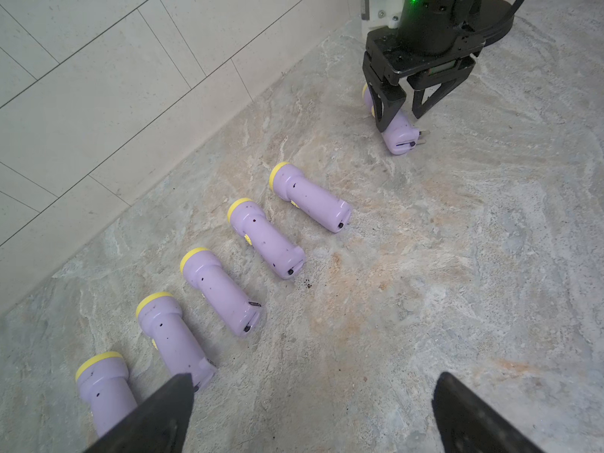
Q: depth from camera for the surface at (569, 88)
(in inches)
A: 11.9 in.
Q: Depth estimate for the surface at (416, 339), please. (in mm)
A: 228 mm.
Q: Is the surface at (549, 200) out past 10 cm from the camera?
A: Yep.
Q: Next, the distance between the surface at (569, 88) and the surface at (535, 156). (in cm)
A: 11.2 cm.
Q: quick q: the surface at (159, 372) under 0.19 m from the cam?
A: Nope.
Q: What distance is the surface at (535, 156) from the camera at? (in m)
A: 0.276 m.
